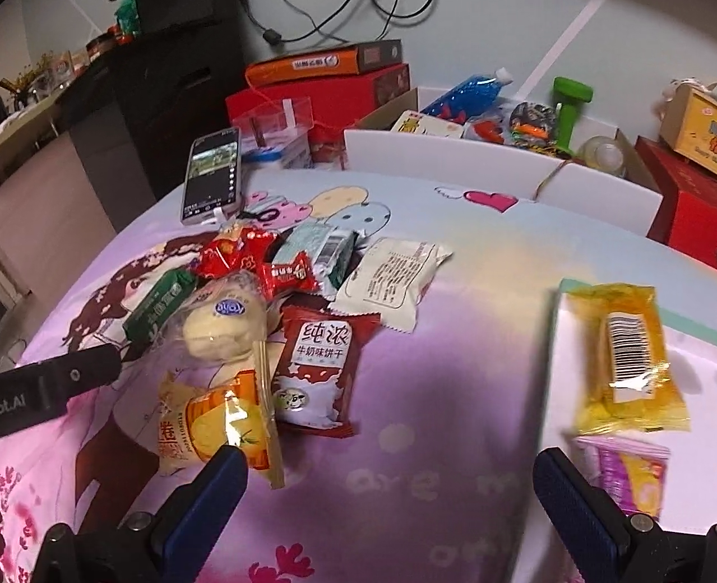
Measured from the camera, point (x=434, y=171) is 409 mm away.
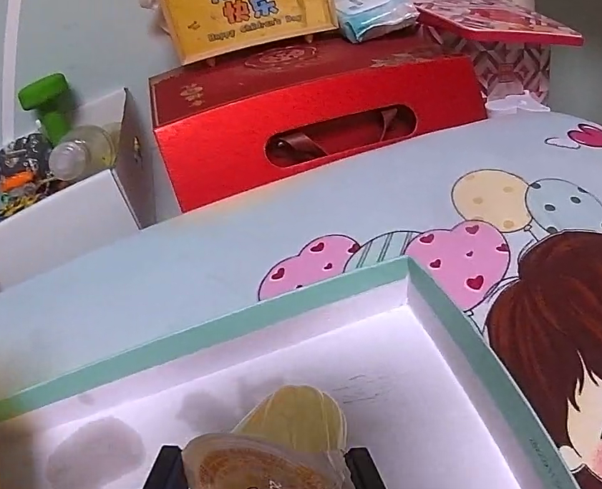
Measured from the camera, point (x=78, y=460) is 175 mm away.
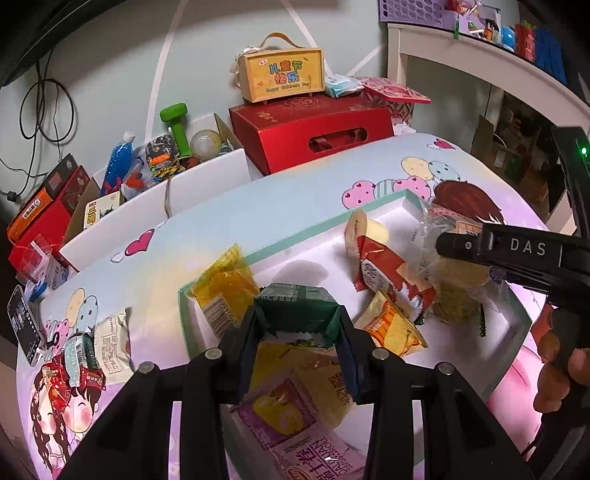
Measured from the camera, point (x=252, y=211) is 299 mm away.
